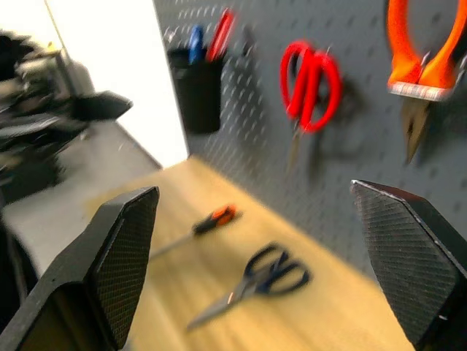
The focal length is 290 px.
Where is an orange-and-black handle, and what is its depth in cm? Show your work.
Position in the image: (224, 215)
Endpoints: (192, 231), (236, 209)
Size in the image = sqrt((236 - 192)**2 + (231 - 209)**2) = 49 px
True size ~ 8.8 cm
Depth = focal length * true size / size in the image = 290 * 8.8 / 49 = 52.1 cm
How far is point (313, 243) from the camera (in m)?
0.442
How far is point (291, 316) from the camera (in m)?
0.349
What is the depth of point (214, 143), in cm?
61.8
